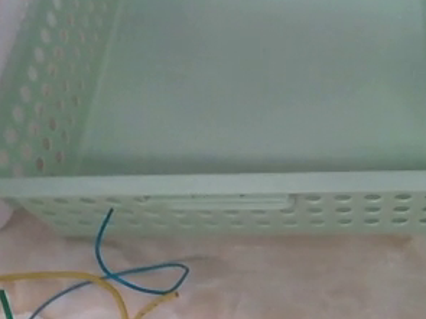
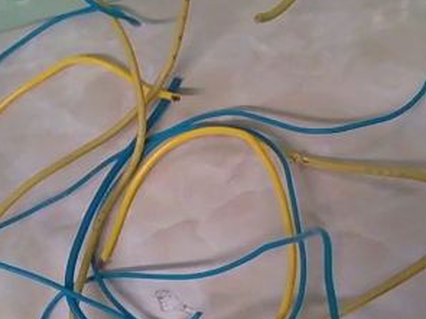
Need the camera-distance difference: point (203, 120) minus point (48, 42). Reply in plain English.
-3.9 cm.
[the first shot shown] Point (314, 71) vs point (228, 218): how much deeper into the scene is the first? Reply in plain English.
Approximately 8.1 cm.
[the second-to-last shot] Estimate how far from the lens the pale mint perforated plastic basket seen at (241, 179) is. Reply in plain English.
Maybe 26.0 cm.
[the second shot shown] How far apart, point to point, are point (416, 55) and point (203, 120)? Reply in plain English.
They're about 8.4 cm apart.
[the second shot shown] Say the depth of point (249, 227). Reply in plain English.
The camera is 20.4 cm from point (249, 227).
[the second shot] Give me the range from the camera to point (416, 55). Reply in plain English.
I'd estimate 20.0 cm.
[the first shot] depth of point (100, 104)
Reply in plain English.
41.2 cm.
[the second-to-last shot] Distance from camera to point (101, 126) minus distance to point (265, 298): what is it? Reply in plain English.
Close to 8.9 cm.
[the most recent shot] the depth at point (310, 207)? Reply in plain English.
It's roughly 19.8 cm from the lens.
